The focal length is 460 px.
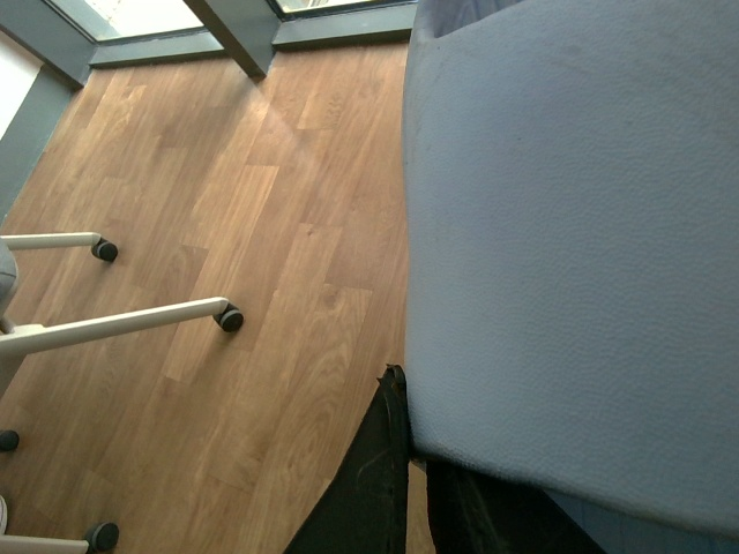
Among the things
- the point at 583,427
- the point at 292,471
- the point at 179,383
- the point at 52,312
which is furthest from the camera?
the point at 52,312

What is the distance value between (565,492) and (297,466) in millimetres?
704

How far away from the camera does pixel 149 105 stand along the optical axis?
1.24 metres

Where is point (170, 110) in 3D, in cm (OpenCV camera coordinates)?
(-51.8, -45.1, 119.1)

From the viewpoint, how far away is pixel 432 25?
100 mm

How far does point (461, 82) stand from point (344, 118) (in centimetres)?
93.7

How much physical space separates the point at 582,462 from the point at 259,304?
0.83 meters

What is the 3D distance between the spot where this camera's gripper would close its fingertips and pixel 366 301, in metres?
0.68

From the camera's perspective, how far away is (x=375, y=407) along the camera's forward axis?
0.251 feet

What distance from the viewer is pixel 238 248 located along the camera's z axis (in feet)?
3.04

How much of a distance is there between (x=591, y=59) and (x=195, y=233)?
1.01 m

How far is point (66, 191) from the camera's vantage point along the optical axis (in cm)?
124.0

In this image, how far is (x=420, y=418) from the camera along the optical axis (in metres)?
0.08

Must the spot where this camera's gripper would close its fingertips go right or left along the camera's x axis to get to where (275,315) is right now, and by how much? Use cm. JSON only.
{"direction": "left", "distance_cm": 17.9}

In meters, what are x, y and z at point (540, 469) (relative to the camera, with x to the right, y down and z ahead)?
(0.024, 0.025, 0.063)

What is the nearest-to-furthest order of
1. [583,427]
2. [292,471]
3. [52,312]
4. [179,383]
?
[583,427], [292,471], [179,383], [52,312]

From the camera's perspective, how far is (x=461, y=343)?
0.07 meters

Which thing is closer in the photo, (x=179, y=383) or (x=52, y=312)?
(x=179, y=383)

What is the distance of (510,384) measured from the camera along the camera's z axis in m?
0.07

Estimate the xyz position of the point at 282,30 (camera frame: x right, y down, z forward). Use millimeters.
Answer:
(-208, -605, 1093)

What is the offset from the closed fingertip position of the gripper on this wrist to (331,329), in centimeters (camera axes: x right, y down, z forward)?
(-7.3, 5.6, 68.0)

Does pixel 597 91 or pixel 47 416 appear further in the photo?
pixel 47 416

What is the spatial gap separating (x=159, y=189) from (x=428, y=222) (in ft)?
3.73

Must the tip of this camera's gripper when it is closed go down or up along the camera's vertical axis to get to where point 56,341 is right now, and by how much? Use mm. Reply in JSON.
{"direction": "down", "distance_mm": 55}

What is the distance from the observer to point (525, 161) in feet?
0.22

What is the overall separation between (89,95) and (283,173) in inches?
34.54
